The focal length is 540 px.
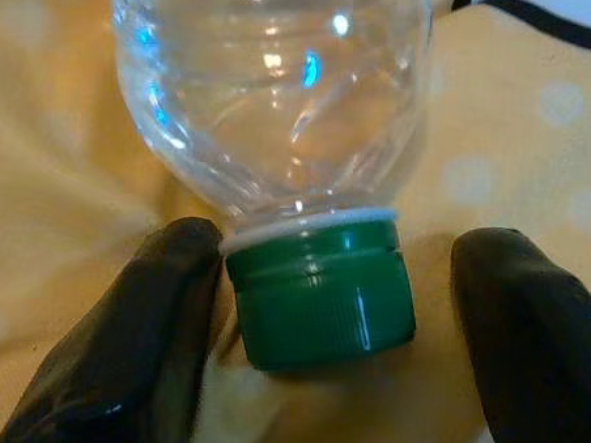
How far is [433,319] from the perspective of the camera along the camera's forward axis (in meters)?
0.099

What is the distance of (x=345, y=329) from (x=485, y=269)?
0.089ft

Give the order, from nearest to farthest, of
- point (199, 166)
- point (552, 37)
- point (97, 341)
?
point (97, 341), point (199, 166), point (552, 37)

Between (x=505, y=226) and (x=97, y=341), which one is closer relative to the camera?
(x=97, y=341)

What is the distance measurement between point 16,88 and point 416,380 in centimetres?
9.1

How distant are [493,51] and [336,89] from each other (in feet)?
0.131

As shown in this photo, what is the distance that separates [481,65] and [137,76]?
7.1 cm

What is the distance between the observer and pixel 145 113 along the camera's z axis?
0.095 meters

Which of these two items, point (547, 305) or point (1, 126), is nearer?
point (547, 305)

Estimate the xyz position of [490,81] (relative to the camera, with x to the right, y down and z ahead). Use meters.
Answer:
(0.042, -0.030, 0.112)

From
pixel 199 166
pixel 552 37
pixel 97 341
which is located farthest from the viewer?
pixel 552 37

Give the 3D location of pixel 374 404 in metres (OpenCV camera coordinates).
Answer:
(0.014, 0.032, 0.096)

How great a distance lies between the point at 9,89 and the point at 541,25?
11.1 cm

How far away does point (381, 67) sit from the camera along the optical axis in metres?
0.105

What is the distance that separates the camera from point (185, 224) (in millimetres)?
96

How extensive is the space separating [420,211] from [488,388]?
3.5cm

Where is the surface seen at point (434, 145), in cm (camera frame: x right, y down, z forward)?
(2.9, -1.6, 10.9)

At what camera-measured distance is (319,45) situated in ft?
0.322

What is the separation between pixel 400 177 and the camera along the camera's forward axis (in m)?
0.106

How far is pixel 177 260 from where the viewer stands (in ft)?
0.273

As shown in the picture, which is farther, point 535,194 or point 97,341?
point 535,194

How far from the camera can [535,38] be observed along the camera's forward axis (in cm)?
11.5

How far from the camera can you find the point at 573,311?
70 mm
